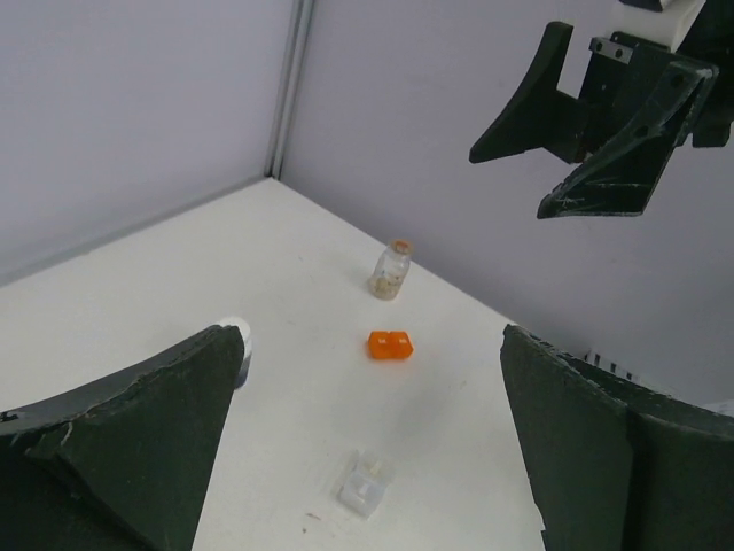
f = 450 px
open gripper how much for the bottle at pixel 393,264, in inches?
1.9 inches
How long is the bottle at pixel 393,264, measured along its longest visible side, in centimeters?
10.5 centimeters
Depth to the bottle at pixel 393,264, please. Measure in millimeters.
704 millimeters
